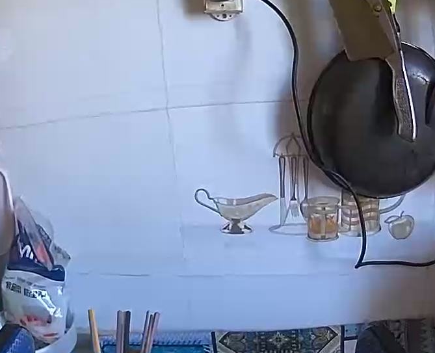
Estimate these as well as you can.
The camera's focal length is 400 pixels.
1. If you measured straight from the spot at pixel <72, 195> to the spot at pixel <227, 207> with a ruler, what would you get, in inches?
~11.0 inches.
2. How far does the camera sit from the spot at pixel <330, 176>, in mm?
~593 millimetres.
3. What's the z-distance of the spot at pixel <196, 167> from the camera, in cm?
~65.0 centimetres.
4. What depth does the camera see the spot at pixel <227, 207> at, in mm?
~657 millimetres.
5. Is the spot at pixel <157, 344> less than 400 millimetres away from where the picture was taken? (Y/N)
N.
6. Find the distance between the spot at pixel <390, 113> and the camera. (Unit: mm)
~511 millimetres.
